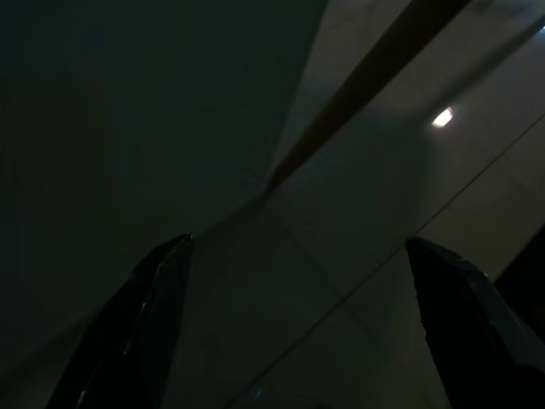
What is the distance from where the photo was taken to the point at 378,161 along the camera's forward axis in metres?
0.839

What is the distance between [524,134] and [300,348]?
0.794 m

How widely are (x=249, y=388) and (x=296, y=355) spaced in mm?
105

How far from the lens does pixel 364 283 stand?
2.438 ft

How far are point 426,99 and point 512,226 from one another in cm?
37.6

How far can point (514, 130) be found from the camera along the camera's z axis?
36.33 inches

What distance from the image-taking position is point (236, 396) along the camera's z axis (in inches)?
24.72

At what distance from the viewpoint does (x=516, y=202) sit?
85.1 centimetres

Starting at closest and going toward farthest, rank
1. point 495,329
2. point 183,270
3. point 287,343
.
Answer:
1. point 495,329
2. point 183,270
3. point 287,343

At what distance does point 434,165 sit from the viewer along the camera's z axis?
0.857 m

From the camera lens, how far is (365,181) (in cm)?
82.0

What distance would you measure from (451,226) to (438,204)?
58 mm

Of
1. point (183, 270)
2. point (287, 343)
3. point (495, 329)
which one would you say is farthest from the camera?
point (287, 343)

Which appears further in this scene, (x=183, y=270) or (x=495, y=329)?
(x=183, y=270)

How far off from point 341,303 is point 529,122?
71.9 cm

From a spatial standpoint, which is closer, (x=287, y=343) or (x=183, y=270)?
(x=183, y=270)

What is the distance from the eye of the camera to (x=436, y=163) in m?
0.860

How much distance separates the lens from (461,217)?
82.1 centimetres

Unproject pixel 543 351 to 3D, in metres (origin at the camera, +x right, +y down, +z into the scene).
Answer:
(0.050, 0.027, 0.065)

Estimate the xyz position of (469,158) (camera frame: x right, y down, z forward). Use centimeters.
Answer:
(48.9, -11.4, 87.9)

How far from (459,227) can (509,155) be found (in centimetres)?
26.0

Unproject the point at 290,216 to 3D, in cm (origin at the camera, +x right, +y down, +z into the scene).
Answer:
(3.9, 2.8, 77.9)

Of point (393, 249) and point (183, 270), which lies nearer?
point (183, 270)
